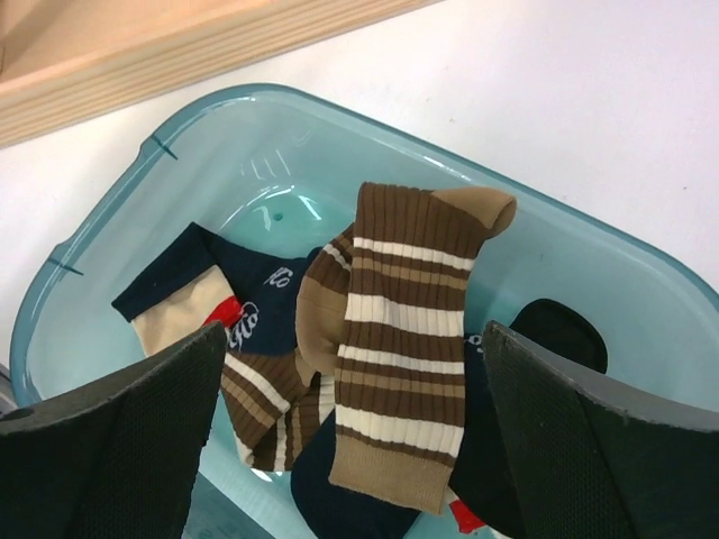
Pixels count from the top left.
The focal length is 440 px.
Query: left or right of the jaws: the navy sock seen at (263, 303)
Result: left
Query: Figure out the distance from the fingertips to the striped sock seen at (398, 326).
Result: 93 millimeters
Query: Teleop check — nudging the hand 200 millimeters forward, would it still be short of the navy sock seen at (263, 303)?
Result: no
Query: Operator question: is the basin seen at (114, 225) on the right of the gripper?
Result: no
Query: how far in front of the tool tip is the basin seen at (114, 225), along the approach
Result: 129 millimeters
